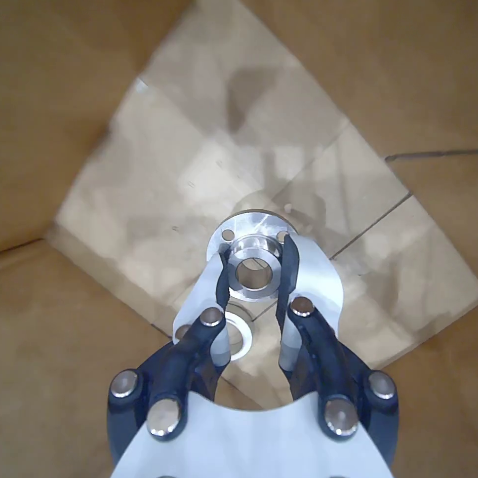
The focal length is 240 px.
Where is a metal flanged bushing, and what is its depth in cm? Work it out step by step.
Position in the image: (252, 237)
Opposite edges: (233, 297), (261, 210)
Size in the image = √((261 − 233)² + (297 − 210)²) = 91 px
Real size ≈ 5.1 cm
Depth = focal length × real size / size in the image = 240 × 5.1 / 91 = 13.5 cm
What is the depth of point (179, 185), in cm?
17.2
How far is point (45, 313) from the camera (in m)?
0.16
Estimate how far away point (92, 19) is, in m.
0.10
